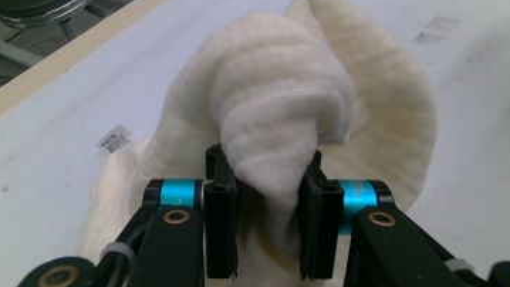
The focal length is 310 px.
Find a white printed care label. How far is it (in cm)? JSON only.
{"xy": [115, 139], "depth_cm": 27.7}
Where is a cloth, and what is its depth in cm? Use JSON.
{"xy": [300, 81], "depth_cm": 8.7}
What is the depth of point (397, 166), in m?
0.119
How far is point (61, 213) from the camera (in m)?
0.241
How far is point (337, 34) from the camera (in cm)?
11.4
